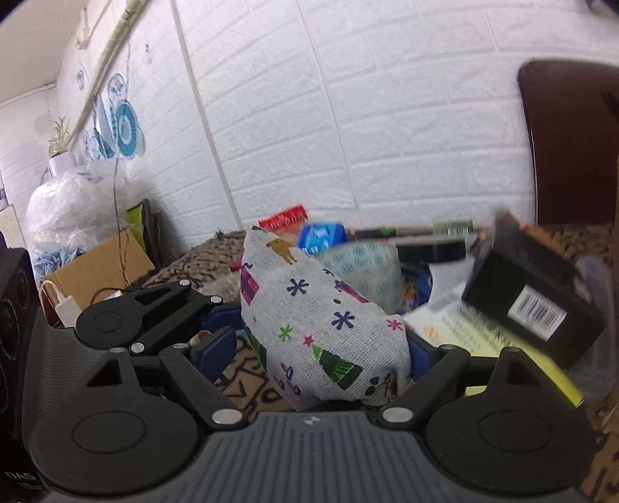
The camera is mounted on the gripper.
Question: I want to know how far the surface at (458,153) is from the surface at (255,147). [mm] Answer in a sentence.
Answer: The 3D distance between the surface at (458,153) and the surface at (255,147) comes to 391 mm.

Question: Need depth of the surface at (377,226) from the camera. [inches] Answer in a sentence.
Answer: Relative to the camera, the surface at (377,226) sits at a depth of 20.0 in.

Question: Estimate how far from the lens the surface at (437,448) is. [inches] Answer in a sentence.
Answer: Relative to the camera, the surface at (437,448) sits at a depth of 1.6 in.

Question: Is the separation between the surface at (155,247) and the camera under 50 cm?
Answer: Nope

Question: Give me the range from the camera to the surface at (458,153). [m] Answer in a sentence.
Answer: In this image, the depth of the surface at (458,153) is roughly 0.376 m.

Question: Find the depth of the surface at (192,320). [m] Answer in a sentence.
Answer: The camera is separated from the surface at (192,320) by 0.219 m.

